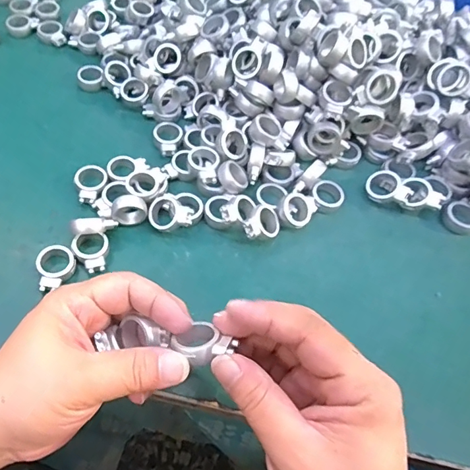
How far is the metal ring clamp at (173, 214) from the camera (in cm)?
32.2
